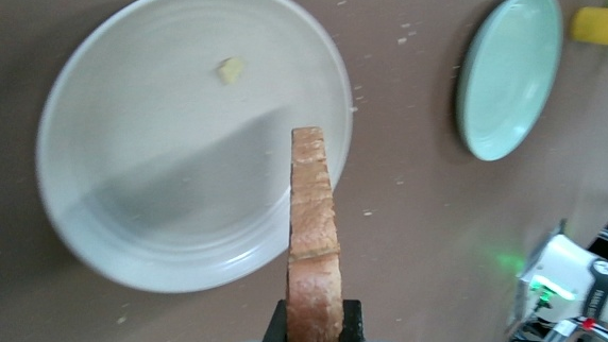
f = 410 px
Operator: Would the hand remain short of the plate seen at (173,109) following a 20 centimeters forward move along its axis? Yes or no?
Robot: No
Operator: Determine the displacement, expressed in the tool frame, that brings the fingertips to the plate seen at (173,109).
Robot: Left by 9.1 centimeters, up by 9.0 centimeters, forward by 8.9 centimeters
